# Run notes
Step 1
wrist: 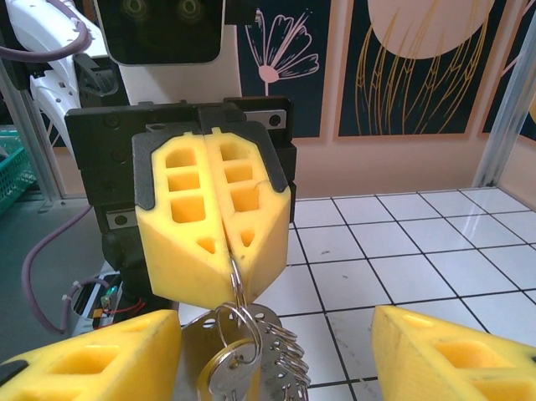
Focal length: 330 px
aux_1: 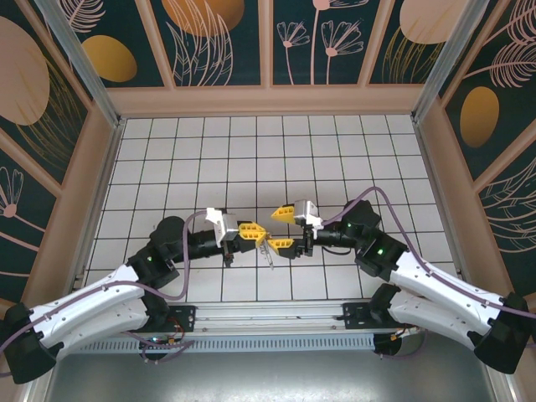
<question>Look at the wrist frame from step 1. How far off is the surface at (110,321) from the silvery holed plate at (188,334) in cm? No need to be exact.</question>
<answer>about 39 cm</answer>
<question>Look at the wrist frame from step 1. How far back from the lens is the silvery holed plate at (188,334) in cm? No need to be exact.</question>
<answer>about 10 cm</answer>
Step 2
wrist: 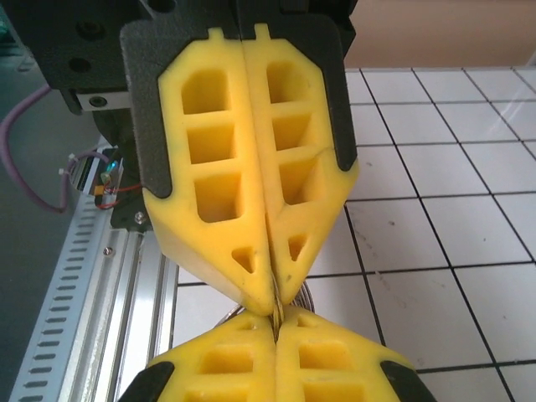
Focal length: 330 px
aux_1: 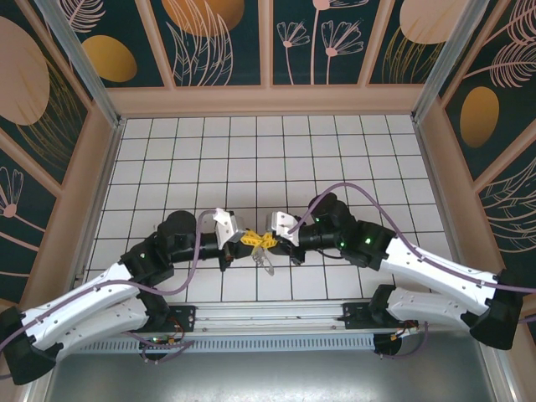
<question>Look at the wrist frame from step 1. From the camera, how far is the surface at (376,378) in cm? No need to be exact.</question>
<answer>about 37 cm</answer>
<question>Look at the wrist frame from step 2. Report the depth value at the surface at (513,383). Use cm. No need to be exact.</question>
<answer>about 29 cm</answer>
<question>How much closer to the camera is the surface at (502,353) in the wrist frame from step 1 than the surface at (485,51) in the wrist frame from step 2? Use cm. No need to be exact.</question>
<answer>61 cm</answer>
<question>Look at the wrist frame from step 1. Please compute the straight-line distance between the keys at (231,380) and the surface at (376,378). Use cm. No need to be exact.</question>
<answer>about 34 cm</answer>
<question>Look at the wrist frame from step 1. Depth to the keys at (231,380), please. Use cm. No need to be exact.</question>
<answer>about 9 cm</answer>
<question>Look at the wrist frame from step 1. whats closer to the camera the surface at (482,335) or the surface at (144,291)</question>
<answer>the surface at (482,335)</answer>
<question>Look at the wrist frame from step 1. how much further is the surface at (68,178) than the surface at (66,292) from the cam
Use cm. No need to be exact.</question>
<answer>about 23 cm</answer>
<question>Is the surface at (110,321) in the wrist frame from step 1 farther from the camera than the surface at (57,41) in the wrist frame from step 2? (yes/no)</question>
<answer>yes</answer>
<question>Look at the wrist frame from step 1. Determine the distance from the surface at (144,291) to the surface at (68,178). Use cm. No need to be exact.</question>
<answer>about 41 cm</answer>
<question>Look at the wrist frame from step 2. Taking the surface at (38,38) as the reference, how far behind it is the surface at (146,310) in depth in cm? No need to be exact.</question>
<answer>about 24 cm</answer>
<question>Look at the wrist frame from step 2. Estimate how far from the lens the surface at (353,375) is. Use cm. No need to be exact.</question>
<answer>about 6 cm</answer>
